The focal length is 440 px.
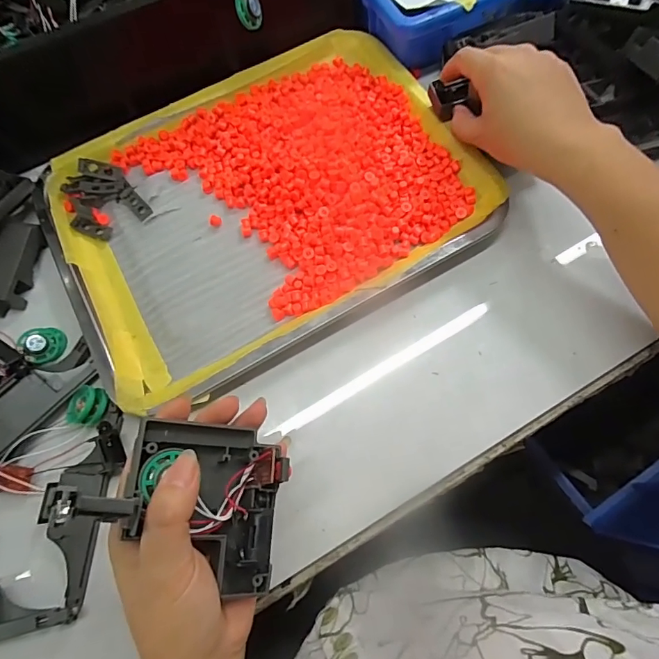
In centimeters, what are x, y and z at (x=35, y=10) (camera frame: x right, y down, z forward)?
(-28.2, -30.7, 41.9)

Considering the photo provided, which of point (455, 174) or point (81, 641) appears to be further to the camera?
point (455, 174)

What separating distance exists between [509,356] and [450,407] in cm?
6.2

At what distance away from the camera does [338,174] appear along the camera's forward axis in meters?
0.36

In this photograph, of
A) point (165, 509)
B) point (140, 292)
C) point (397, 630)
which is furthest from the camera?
point (140, 292)

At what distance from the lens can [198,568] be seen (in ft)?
0.67

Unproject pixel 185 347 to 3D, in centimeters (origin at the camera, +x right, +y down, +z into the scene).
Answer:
(-11.4, 1.5, 34.6)

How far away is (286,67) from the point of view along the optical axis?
427mm

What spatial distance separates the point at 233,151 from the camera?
39.2cm

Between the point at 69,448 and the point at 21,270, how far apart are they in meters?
0.15

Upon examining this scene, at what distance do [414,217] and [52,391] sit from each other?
31.1 cm

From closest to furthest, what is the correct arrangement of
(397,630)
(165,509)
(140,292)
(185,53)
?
(165,509), (397,630), (140,292), (185,53)

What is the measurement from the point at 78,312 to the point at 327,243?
0.670ft

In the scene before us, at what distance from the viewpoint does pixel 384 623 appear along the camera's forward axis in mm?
259

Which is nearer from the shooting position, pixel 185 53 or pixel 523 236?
pixel 523 236

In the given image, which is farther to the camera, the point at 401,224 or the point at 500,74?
the point at 401,224

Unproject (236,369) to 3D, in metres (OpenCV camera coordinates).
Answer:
(-0.068, 0.029, 0.319)

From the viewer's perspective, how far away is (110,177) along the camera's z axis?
0.39 meters

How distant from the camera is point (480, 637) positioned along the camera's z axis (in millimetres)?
206

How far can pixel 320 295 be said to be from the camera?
34.3 centimetres

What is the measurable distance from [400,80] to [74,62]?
30.6 centimetres

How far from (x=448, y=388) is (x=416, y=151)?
0.21 metres

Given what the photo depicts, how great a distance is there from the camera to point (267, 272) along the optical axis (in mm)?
366
